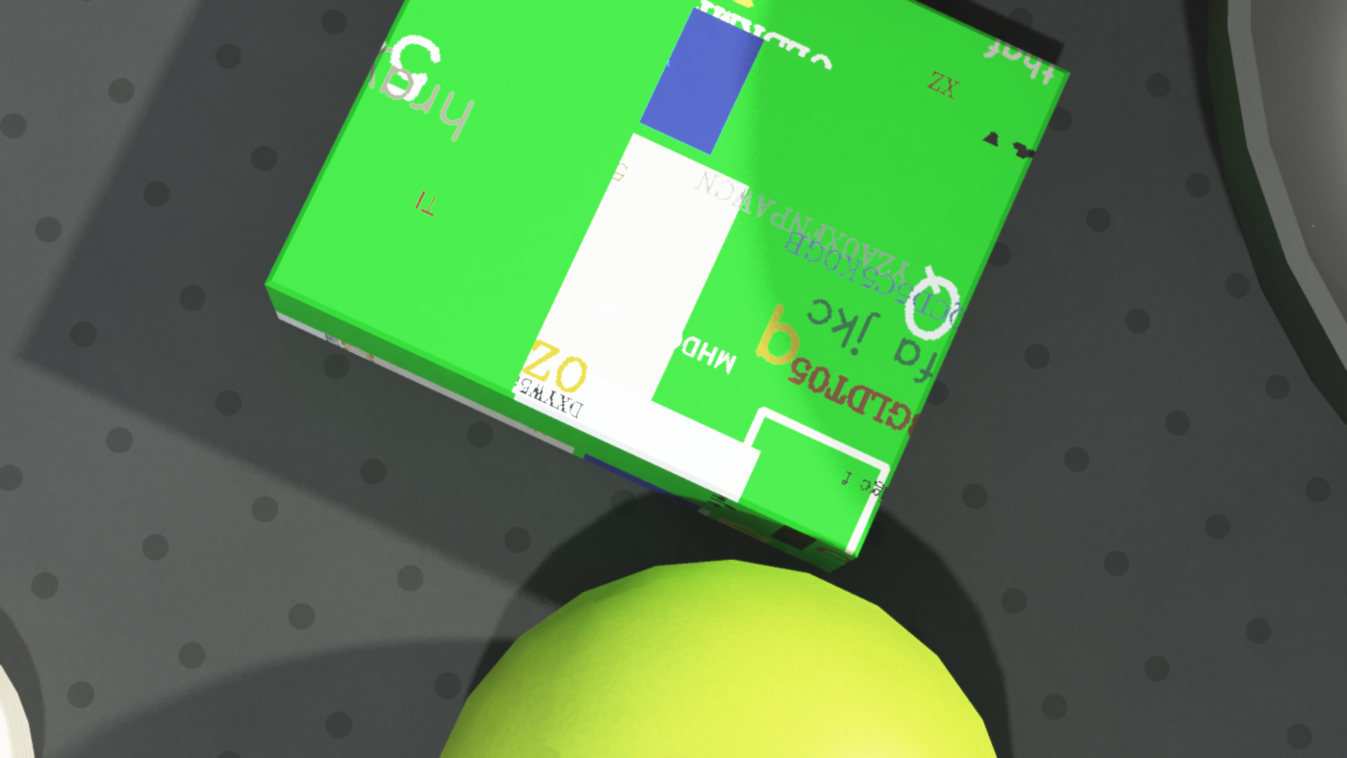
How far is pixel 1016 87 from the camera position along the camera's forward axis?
1.227 feet

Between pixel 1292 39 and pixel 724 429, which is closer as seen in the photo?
pixel 724 429

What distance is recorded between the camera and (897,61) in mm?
373

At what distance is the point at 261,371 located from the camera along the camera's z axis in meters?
0.39

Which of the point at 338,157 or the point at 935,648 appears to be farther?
the point at 935,648

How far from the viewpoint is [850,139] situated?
0.37 metres

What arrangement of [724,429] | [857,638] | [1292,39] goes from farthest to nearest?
[1292,39] > [724,429] > [857,638]

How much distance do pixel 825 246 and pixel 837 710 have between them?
0.08m

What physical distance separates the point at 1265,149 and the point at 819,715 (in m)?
0.09

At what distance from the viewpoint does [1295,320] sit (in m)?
0.34

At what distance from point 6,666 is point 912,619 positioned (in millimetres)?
135

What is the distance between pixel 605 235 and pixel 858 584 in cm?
6.9

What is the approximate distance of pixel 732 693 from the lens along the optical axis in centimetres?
31.8

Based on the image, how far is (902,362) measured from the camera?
1.202 ft

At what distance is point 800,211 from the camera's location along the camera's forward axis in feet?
1.21

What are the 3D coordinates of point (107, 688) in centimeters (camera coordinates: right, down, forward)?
(-8.4, 4.6, 37.9)

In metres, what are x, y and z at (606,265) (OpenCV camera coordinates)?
(-0.009, -0.016, 0.365)

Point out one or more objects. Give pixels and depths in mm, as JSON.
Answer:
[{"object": "box", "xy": [676, 234], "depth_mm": 367}]
